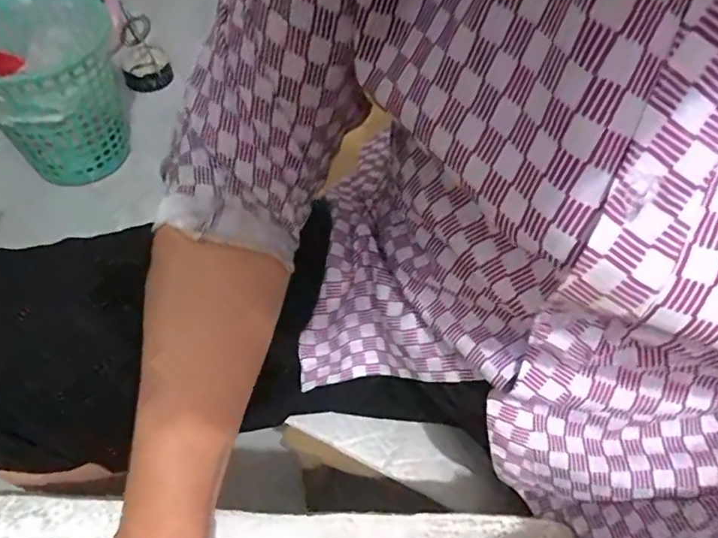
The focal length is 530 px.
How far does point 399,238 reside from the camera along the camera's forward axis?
1.135 feet

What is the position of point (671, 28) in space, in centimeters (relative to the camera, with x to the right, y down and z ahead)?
(8.7, -6.6, 16.9)

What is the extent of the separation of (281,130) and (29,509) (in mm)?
276

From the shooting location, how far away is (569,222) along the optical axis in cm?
18.5

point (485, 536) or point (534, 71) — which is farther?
point (485, 536)

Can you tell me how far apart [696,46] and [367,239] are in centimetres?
23.0

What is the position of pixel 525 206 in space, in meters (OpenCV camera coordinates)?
(0.057, -0.020, 0.197)

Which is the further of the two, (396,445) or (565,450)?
(396,445)

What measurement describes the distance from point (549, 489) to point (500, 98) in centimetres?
24.9

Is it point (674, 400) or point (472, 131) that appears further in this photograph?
point (674, 400)

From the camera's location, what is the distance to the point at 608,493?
12.10 inches

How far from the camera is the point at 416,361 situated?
35.3 centimetres

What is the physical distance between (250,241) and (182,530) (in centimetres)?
15.2

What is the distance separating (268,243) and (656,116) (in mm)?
190

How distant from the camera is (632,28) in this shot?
165 millimetres

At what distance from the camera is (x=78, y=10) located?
0.891 m

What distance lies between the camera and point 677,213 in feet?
0.580

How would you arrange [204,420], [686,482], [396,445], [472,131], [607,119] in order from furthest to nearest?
[396,445] → [686,482] → [204,420] → [472,131] → [607,119]

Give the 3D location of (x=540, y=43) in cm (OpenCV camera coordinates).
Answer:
(5.6, -7.0, 18.6)

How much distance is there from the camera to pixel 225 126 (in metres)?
0.274

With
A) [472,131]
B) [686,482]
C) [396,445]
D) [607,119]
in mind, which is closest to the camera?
[607,119]

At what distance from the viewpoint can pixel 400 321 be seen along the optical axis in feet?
1.164

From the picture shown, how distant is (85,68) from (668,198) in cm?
86.9
